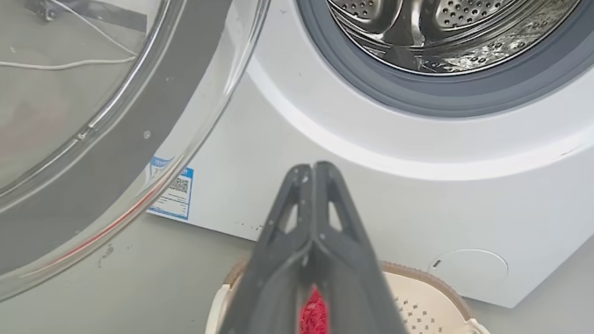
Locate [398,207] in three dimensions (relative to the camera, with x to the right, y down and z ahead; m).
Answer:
(0.133, 0.053, 0.566)

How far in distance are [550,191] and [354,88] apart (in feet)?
0.887

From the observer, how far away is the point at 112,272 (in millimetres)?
610

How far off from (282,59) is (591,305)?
28.32 inches

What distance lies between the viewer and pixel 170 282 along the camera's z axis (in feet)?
2.018

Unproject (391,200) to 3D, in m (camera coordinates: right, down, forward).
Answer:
(0.122, 0.044, 0.559)

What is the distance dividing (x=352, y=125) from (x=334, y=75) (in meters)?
0.067

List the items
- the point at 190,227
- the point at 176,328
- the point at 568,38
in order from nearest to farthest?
the point at 568,38
the point at 176,328
the point at 190,227

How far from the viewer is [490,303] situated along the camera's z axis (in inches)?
26.47

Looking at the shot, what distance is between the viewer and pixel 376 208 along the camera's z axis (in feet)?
1.875

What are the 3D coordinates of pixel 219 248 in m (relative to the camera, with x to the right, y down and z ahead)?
(-0.117, 0.122, 0.668)

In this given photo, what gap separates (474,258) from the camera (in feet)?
1.994

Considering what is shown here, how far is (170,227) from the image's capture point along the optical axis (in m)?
0.681

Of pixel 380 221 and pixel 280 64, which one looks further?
pixel 380 221

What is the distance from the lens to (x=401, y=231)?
0.594 m

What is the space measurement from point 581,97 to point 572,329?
465 millimetres

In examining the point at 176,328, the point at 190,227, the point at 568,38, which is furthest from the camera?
the point at 190,227

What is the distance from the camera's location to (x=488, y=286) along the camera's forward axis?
25.32 inches

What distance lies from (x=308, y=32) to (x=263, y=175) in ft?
0.647

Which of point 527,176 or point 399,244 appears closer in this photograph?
point 527,176

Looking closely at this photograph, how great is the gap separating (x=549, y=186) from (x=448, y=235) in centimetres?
14.3

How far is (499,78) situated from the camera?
46.7 cm

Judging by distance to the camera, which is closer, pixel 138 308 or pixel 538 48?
pixel 538 48
